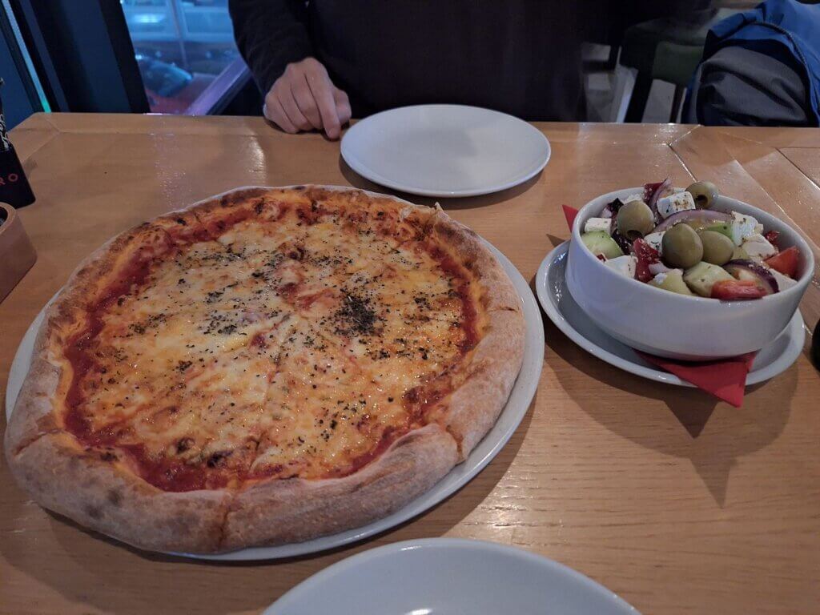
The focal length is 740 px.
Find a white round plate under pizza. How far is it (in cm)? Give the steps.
Position in the image: (267, 371)
Opposite edges: (9, 436), (530, 297)
Apparent size = √((530 − 9)² + (436 − 297)²) = 539 px
Actual size ≈ 34.1 cm
Distance = focal length × actual size / apparent size = 740 × 34.1 / 539 = 46.8 cm
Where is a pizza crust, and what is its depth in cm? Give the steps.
Position in the image: (259, 502)
Opposite edges: (8, 461), (516, 371)
Apparent size = √((516 − 8)² + (461 − 371)²) = 516 px
Actual size ≈ 27.7 cm
Distance = focal length × actual size / apparent size = 740 × 27.7 / 516 = 39.7 cm
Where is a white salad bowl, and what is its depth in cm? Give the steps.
Position in the image: (680, 311)
Opposite edges: (567, 286), (795, 308)
Apparent size = √((795 − 567)² + (308 − 286)²) = 229 px
Actual size ≈ 13.8 cm
Distance = focal length × actual size / apparent size = 740 × 13.8 / 229 = 44.6 cm
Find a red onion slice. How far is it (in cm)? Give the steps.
Position in the image: (693, 218)
Opposite edges: (655, 227), (730, 214)
Apparent size = √((730 − 655)² + (227 − 214)²) = 76 px
Actual size ≈ 5.0 cm
Distance = focal length × actual size / apparent size = 740 × 5.0 / 76 = 48.7 cm
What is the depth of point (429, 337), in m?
0.501
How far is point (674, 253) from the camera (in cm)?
45.5
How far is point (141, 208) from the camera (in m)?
0.677
